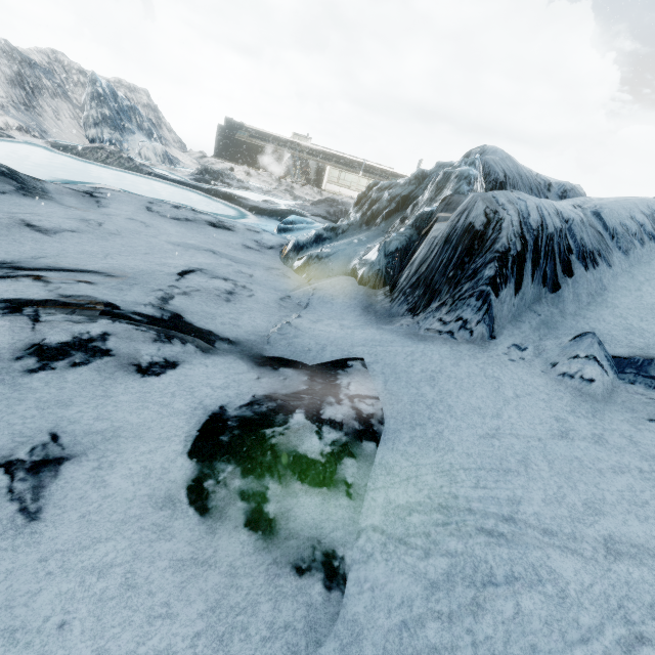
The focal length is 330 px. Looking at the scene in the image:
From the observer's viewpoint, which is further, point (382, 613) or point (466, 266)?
point (466, 266)

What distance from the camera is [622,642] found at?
1.90 meters

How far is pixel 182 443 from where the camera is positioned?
2.97 m

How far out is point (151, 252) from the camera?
8047 millimetres

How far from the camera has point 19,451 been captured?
252 centimetres

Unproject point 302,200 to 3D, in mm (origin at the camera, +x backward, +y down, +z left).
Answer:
(-31703, -12334, 2427)

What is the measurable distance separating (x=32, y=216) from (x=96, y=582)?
8996 mm

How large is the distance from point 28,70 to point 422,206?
3288 cm

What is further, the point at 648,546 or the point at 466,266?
the point at 466,266

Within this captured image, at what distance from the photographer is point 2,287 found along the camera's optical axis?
445cm

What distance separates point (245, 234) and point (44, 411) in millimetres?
10057

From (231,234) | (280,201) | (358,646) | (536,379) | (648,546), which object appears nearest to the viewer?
(358,646)

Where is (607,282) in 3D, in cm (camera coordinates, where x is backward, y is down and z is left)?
(-589, -80, -504)

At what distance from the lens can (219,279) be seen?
7.28 metres

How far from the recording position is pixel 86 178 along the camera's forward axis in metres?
16.0

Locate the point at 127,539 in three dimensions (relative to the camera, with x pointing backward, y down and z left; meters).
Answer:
(-2.28, 1.48, 1.39)

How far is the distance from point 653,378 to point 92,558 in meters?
5.76

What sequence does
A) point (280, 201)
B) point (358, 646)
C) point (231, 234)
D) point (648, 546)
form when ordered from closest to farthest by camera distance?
1. point (358, 646)
2. point (648, 546)
3. point (231, 234)
4. point (280, 201)

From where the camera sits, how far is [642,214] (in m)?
7.30

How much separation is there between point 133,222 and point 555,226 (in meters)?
10.8

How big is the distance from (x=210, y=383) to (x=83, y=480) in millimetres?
1482

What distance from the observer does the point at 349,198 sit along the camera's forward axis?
38.1m

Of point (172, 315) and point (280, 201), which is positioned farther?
point (280, 201)
